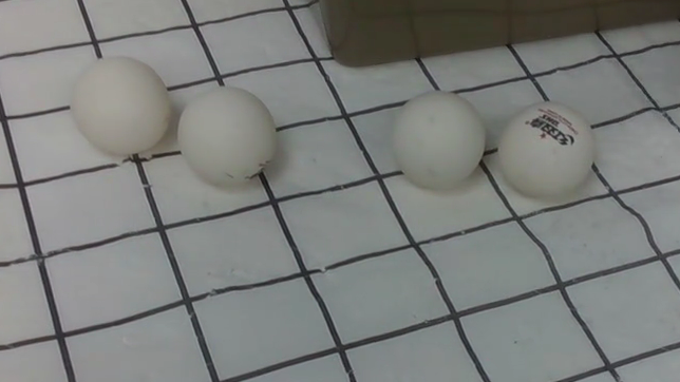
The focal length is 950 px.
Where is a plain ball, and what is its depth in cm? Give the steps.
Pixel: (120, 95)
Edge pixels: (85, 70), (158, 142)
Apparent size = √((158 − 85)² + (142 − 70)²) = 103 px
Physical size ≈ 4.1 cm
Depth = focal length × physical size / apparent size = 950 × 4.1 / 103 = 37.8 cm
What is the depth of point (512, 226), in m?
0.411
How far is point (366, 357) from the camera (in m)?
0.365
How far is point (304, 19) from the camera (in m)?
0.479
